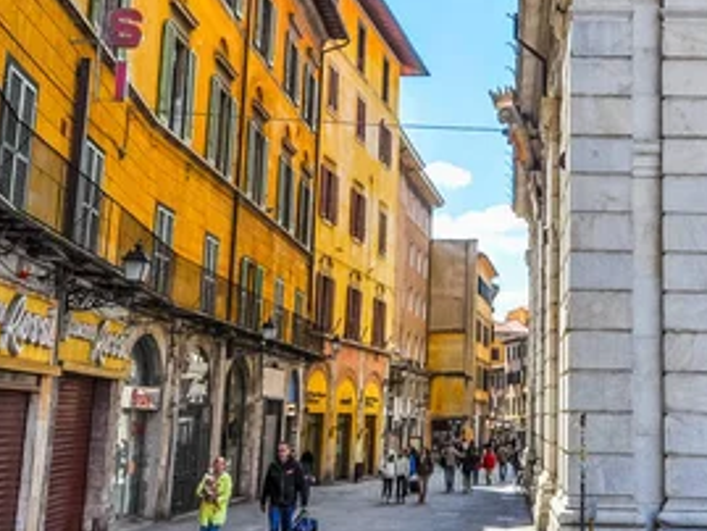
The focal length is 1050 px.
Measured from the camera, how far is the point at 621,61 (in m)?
13.0

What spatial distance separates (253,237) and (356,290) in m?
12.5

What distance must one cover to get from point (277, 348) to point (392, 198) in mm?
18041

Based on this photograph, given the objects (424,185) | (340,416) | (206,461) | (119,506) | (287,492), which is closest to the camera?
(287,492)

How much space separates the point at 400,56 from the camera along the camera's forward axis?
44.1 metres

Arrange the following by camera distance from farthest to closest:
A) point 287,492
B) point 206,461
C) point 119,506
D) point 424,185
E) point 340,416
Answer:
point 424,185, point 340,416, point 206,461, point 119,506, point 287,492

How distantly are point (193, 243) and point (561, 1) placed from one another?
8961 millimetres

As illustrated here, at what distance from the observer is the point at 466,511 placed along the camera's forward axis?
23978 millimetres

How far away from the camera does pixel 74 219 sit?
14.8 metres

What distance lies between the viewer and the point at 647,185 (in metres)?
12.8

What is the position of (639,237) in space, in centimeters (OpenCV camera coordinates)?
(356, -34, 1278)

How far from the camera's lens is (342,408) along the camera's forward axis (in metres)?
36.1

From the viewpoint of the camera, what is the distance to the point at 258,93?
25587 mm

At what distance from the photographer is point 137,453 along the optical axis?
19570 mm

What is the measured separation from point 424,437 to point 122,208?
3848cm

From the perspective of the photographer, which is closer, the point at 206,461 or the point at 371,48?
the point at 206,461

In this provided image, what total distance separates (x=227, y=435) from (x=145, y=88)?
9083mm

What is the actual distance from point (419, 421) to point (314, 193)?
72.4 ft

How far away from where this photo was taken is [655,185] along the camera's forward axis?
12.8 meters

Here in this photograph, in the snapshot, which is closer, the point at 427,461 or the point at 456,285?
the point at 427,461

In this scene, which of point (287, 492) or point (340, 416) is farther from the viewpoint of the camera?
point (340, 416)

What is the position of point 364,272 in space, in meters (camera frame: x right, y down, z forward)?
(0.43, 0.23, 38.92)

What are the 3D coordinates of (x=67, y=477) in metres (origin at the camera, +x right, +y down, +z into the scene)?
(-4.14, 3.09, 16.37)
